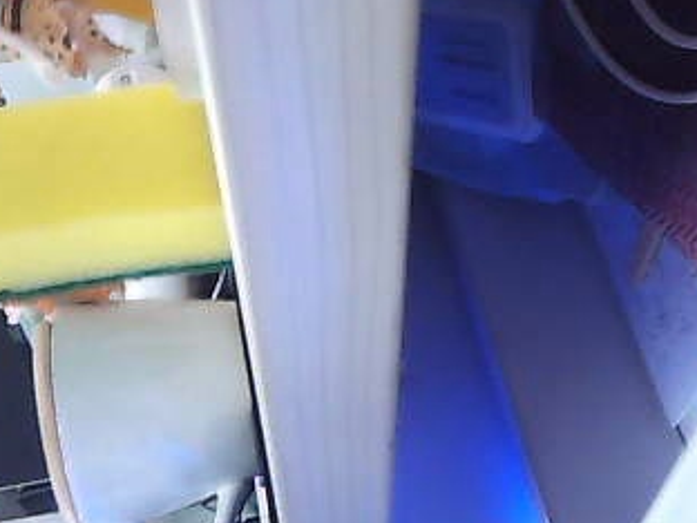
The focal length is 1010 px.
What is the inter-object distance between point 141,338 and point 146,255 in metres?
0.09

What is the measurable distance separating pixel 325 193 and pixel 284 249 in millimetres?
13

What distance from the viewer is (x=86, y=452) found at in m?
0.40

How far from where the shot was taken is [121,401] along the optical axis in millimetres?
405

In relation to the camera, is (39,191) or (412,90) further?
(39,191)

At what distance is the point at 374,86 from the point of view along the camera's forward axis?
4.58 inches

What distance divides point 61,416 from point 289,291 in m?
0.28

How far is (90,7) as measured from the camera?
0.24 m

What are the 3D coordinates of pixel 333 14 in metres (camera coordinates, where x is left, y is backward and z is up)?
(0.002, -0.108, 0.026)

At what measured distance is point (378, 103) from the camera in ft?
0.39

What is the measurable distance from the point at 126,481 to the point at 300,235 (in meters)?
0.30

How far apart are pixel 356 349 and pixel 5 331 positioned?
0.75m

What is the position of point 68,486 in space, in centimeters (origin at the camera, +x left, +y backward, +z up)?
(11.0, -40.9, -8.8)

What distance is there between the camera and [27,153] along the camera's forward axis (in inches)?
13.29

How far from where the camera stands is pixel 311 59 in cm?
11.3

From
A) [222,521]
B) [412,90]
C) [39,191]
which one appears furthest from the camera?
[222,521]

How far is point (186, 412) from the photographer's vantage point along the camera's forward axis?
1.355ft

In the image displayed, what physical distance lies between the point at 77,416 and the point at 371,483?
225mm

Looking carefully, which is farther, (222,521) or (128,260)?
(222,521)

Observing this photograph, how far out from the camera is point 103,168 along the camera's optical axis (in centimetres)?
33.3

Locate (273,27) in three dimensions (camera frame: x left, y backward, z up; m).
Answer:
(0.008, -0.109, 0.025)

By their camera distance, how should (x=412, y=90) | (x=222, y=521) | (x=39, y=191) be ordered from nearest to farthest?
1. (x=412, y=90)
2. (x=39, y=191)
3. (x=222, y=521)
